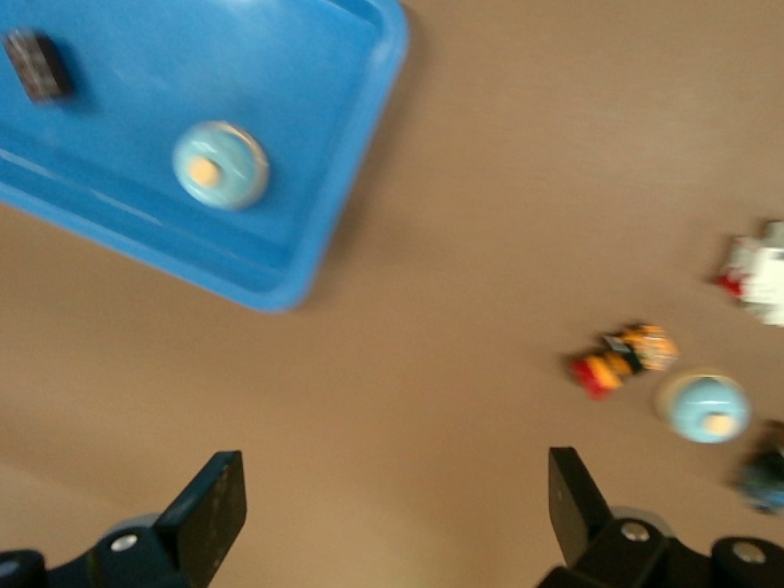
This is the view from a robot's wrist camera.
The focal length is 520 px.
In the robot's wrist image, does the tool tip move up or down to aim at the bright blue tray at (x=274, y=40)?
up
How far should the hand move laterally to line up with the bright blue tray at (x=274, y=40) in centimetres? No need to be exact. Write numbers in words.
ten centimetres to the left
